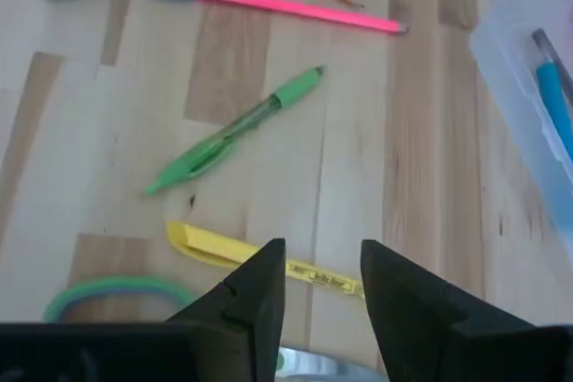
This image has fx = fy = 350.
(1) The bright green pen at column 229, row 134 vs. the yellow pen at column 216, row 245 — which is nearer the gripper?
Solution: yellow pen
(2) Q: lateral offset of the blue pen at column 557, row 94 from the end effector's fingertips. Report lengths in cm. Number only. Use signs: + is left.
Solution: -19.3
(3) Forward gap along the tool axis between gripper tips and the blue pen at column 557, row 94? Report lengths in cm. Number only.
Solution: 17.7
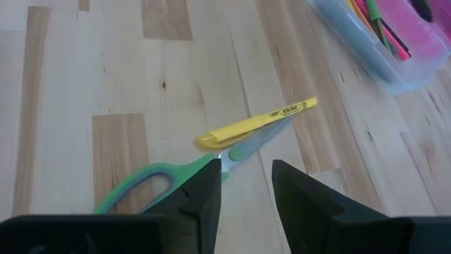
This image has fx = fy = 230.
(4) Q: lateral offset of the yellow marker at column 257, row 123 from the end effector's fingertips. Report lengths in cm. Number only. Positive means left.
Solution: -1.8
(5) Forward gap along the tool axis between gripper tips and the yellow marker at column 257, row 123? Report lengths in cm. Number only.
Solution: 10.4
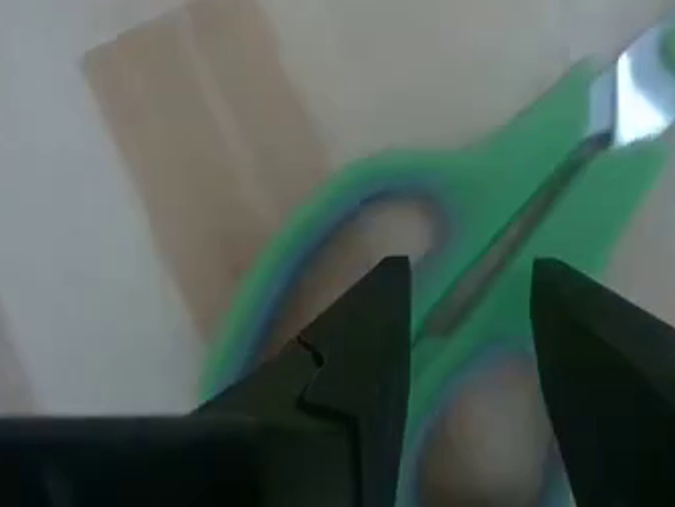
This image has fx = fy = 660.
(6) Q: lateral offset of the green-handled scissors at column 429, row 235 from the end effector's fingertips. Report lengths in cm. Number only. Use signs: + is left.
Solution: 0.7
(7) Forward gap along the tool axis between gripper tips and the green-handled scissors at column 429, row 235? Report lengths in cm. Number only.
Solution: 1.9
